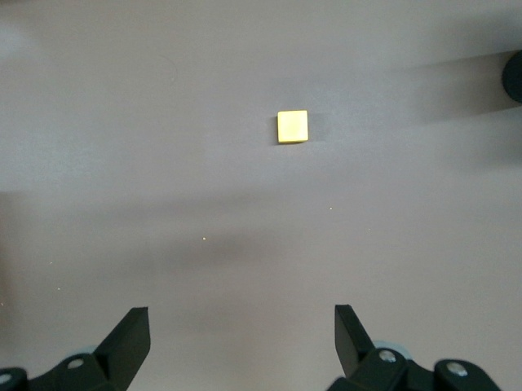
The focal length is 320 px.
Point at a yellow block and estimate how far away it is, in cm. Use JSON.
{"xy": [293, 126], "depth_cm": 53.7}
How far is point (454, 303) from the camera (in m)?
0.598
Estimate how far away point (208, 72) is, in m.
0.568
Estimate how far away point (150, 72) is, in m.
0.572
